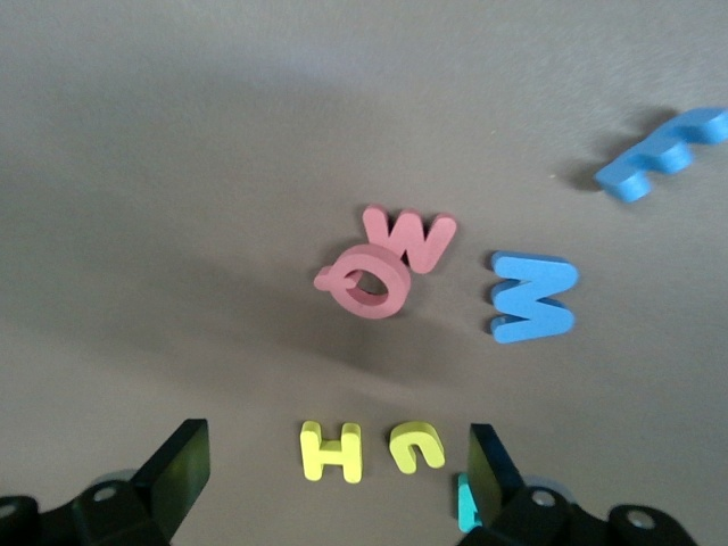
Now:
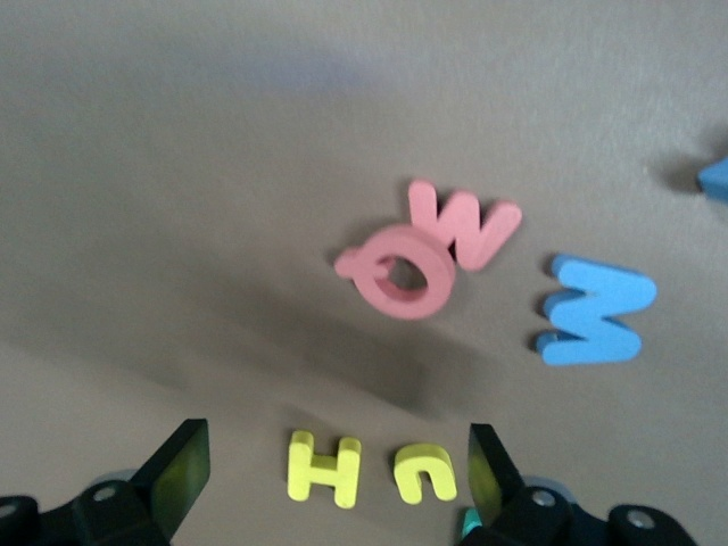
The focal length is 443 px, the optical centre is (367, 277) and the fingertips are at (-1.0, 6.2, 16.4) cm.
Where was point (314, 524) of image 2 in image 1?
[329, 499]
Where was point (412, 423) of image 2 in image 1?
[399, 403]
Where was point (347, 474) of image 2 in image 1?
[351, 454]
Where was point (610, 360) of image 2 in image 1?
[551, 333]
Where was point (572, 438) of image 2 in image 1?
[535, 403]
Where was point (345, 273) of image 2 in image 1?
[322, 287]
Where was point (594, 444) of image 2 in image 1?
[554, 406]
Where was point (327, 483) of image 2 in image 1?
[335, 462]
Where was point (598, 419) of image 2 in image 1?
[554, 384]
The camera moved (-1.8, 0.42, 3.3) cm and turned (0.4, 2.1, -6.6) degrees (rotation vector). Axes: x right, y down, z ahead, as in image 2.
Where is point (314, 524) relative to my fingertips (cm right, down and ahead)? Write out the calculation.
In image 1: (329, 499)
Lens distortion: small
Without the rotation = (329, 499) rotated by (-0.4, -2.1, 6.6) degrees = (287, 497)
Shift in x = 287 − 314 = -27 px
Pixels from centre = 287 − 367 = -80 px
Depth = (focal length × move right − pixels from centre × move ahead) ÷ shift = (443 × (-1.8) − (-80) × 3.3) ÷ (-27) = (-797.4 − (-264)) ÷ (-27) = -533.4 ÷ (-27) = 19.8 cm
Right of the camera = (x − centre x) × depth ÷ focal length = (314 − 367) × 19.8 ÷ 443 = -2.4 cm
Down from the camera = (y − centre y) × depth ÷ focal length = (524 − 277) × 19.8 ÷ 443 = 11.0 cm
Offset = (right, down, depth) − fingertips = (-2.4, 11.0, 19.8) − (-1.0, 6.2, 16.4) = (-1.4, 4.8, 3.4) cm
Between the fingers? no
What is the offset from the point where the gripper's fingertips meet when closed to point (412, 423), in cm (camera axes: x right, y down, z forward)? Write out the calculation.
In image 1: (399, 403)
Lens distortion: small
Without the rotation = (399, 403) rotated by (-0.4, -2.1, 6.6) degrees = (368, 408)
Shift in x = 368 − 412 = -44 px
Pixels from centre = 368 − 367 = 1 px
Depth = (focal length × move right − pixels from centre × move ahead) ÷ shift = (443 × (-1.8) − 1 × 3.3) ÷ (-44) = (-797.4 − 3.3) ÷ (-44) = -800.7 ÷ (-44) = 18.2 cm
Right of the camera = (x − centre x) × depth ÷ focal length = (412 − 367) × 18.2 ÷ 443 = 1.8 cm
Down from the camera = (y − centre y) × depth ÷ focal length = (423 − 277) × 18.2 ÷ 443 = 6.0 cm
Offset = (right, down, depth) − fingertips = (1.8, 6.0, 18.2) − (-1.0, 6.2, 16.4) = (2.8, -0.2, 1.8) cm
Between the fingers? no
